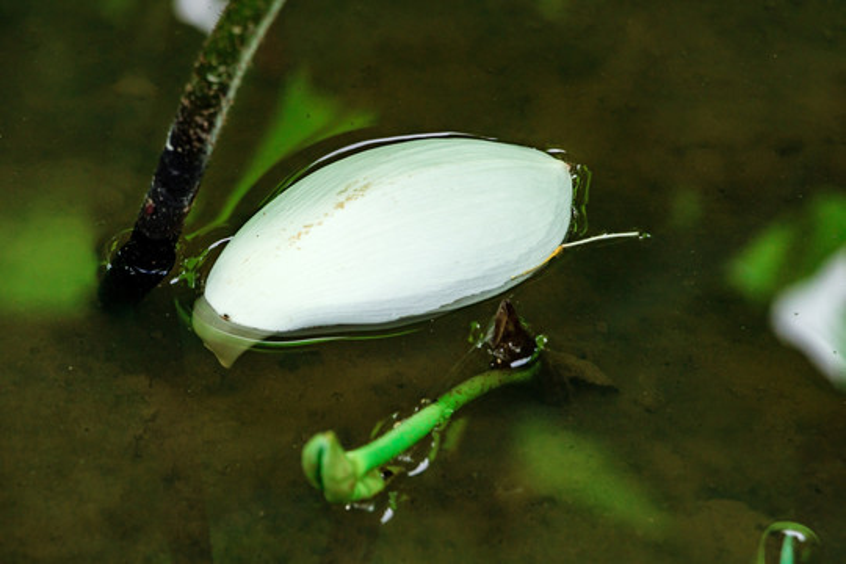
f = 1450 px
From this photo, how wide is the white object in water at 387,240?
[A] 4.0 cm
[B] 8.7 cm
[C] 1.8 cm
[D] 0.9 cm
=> [A]
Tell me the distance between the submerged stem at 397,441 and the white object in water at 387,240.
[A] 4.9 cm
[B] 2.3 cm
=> [A]
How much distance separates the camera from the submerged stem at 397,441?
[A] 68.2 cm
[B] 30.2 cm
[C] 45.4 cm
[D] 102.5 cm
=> [B]
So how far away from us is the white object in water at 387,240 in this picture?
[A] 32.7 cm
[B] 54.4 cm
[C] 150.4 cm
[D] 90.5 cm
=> [A]
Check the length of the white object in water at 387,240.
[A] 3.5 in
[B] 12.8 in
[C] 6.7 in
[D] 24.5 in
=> [A]
